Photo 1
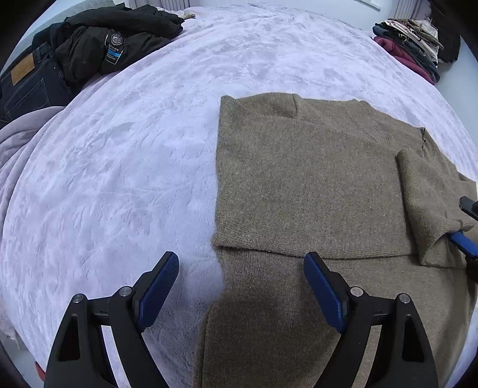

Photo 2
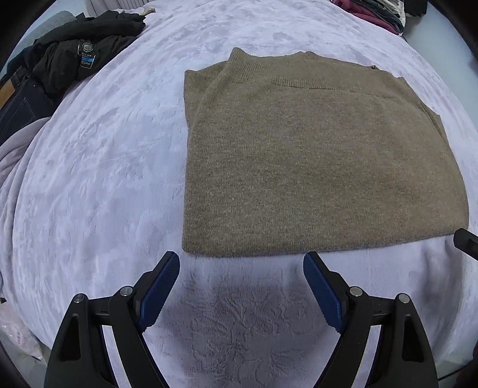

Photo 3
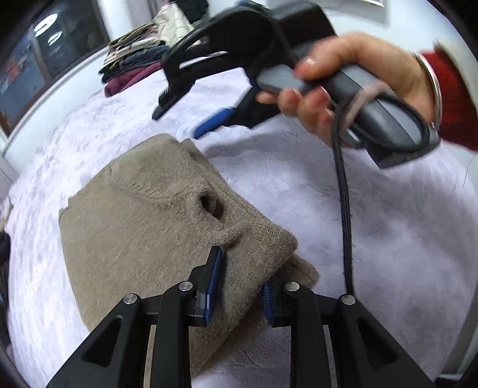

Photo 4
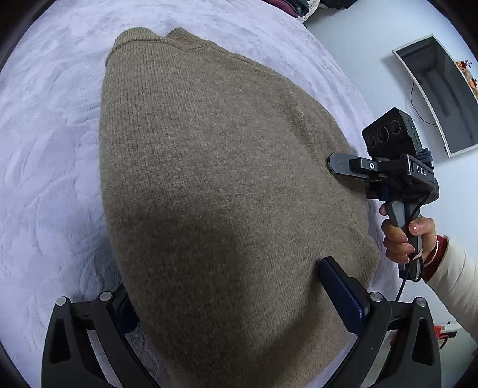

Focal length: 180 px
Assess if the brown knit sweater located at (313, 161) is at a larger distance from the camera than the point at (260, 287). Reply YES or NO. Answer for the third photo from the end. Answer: YES
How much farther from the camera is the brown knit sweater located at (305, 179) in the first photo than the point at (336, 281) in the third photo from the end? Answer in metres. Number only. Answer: 0.073
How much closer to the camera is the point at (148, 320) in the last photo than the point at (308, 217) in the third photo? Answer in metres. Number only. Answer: 0.111
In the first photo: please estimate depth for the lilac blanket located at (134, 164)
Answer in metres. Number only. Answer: 0.169
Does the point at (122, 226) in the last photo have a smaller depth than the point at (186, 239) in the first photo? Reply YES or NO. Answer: YES
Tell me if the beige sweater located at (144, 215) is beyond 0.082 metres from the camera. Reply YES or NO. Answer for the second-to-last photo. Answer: YES
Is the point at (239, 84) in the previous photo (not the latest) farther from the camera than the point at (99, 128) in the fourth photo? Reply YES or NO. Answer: YES
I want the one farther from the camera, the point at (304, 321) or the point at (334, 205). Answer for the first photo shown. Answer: point at (334, 205)
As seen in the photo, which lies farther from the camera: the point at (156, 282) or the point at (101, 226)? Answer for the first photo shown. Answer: point at (101, 226)
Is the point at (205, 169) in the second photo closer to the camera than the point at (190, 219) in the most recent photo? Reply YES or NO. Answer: NO
